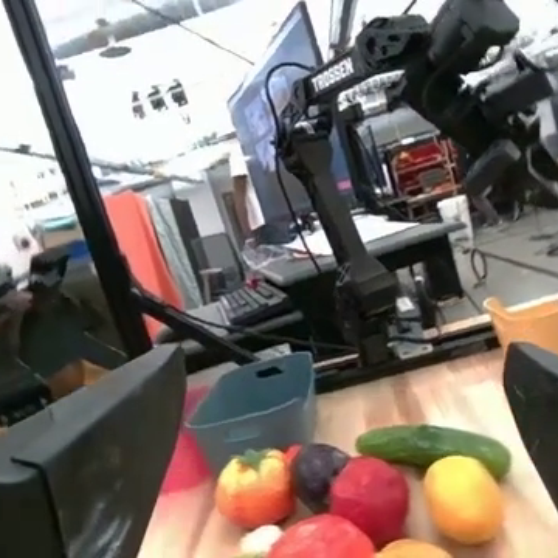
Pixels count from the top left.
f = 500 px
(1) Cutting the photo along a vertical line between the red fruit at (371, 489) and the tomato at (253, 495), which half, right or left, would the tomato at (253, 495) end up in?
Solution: left
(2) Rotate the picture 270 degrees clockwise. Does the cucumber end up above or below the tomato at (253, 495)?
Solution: above
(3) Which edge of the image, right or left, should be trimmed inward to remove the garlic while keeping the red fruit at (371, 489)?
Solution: left
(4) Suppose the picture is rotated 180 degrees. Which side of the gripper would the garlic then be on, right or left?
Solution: right
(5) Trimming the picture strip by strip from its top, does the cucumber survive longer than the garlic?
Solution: no
